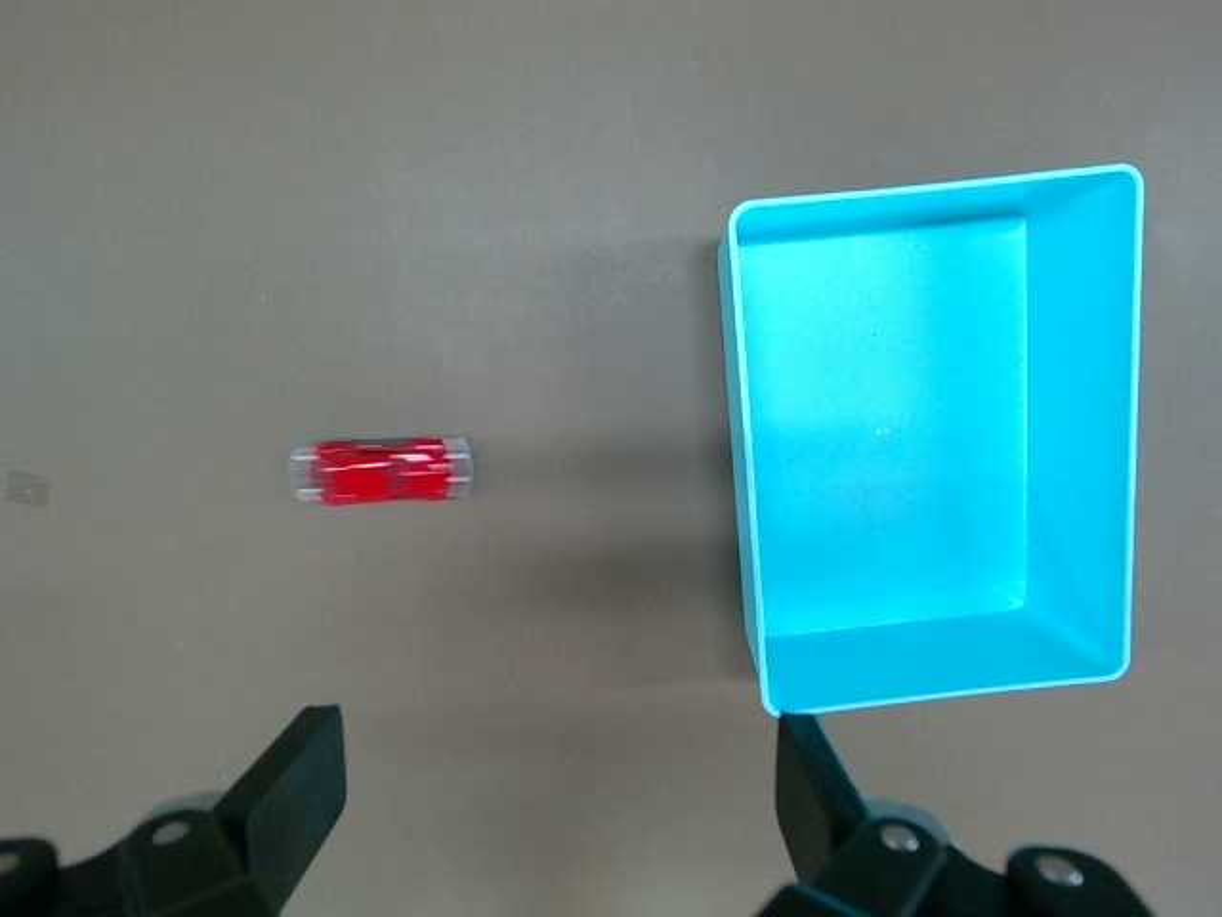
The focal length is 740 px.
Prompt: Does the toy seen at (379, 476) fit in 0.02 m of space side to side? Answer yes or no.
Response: No

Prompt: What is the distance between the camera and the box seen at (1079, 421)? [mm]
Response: Maybe 497 mm.

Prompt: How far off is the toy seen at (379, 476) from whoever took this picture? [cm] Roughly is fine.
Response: It's roughly 53 cm from the lens.

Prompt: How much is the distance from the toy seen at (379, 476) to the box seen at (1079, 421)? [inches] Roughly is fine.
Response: 19 in or so.

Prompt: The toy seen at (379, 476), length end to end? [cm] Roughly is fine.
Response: I'd say 13 cm.

